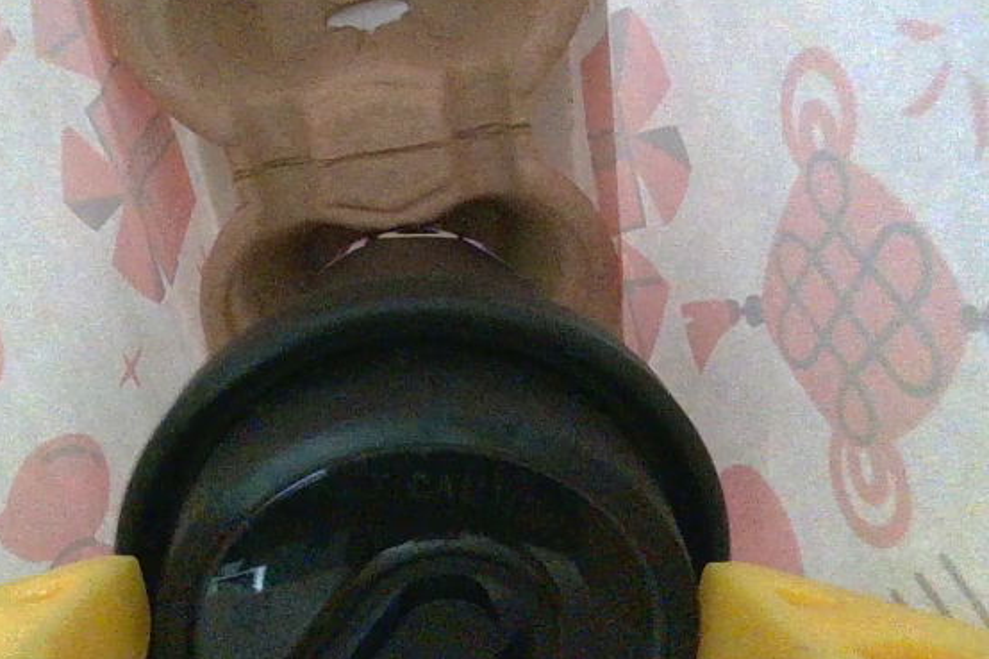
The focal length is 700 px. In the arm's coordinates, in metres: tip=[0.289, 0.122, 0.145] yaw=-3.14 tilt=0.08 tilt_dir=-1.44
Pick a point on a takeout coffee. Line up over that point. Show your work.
Takeout coffee: pixel (427, 549)
Where the gripper would land: (421, 595)
Gap right in the picture ≈ 0.001 m
Gap up in the picture ≈ 0.017 m
Picture right, in the arm's axes = (cos(yaw), sin(yaw)) = (cos(-3.14), sin(-3.14)) = (-1.000, -0.002)
Picture up, in the arm's axes = (-sin(yaw), cos(yaw)) = (0.002, -1.000)
Move = gap right * picture right + gap up * picture up = 0.001 * (-1.000, -0.002) + 0.017 * (0.002, -1.000) = (-0.001, -0.017) m
Target = tip + move = (0.289, 0.122) + (-0.001, -0.017) = (0.288, 0.105) m
Length of the move = sqrt((-0.001)^2 + (-0.017)^2) = 0.017 m
Lined up already (within 0.02 m)? 0.017 < 0.02, so yes
